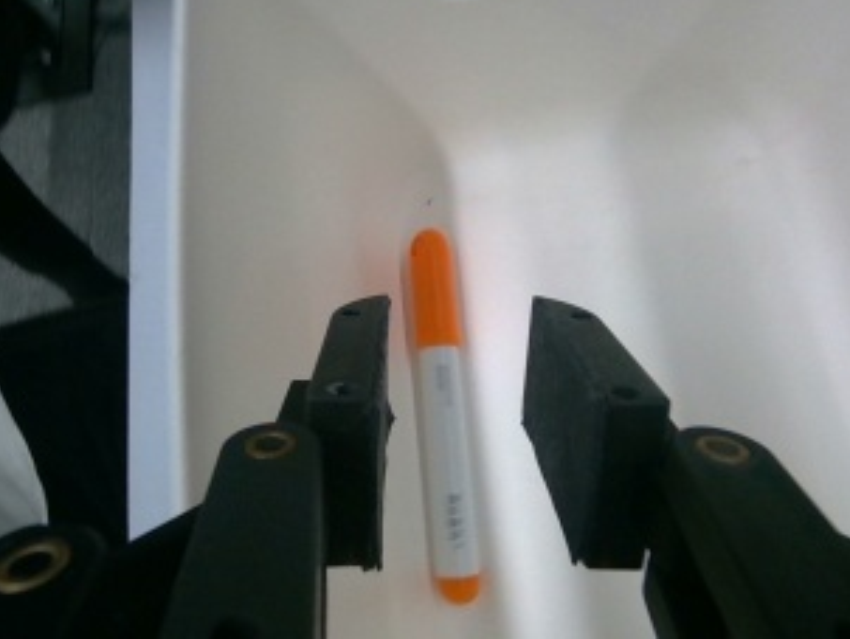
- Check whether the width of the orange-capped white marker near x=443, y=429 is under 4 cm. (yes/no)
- yes
